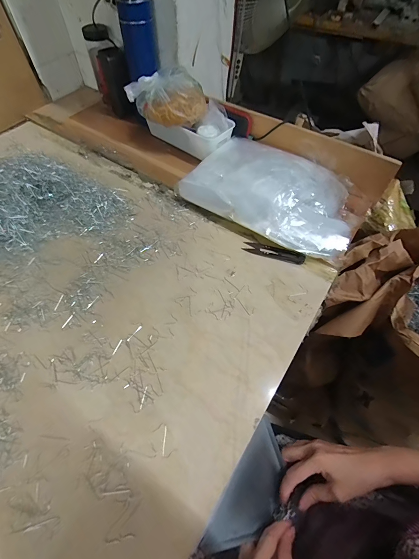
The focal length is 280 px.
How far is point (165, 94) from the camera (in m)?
0.525
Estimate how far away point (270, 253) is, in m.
0.466
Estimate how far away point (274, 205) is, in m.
0.488
